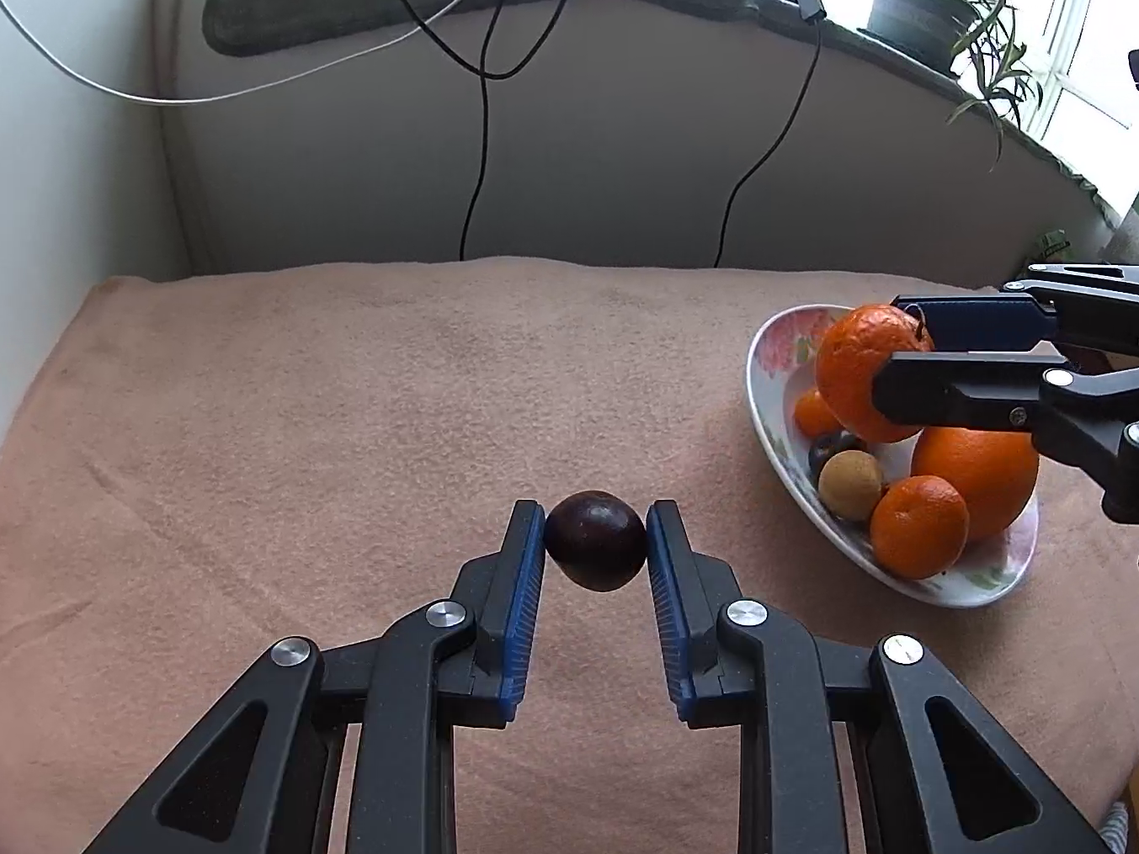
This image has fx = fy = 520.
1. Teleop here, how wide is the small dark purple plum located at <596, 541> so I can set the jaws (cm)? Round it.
2 cm
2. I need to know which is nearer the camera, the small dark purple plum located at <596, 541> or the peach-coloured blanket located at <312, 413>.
the small dark purple plum
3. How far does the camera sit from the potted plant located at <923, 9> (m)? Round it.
0.39 m
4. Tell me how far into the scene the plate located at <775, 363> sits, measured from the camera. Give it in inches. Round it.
9 in
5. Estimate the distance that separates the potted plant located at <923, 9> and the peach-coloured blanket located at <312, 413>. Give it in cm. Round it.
69 cm
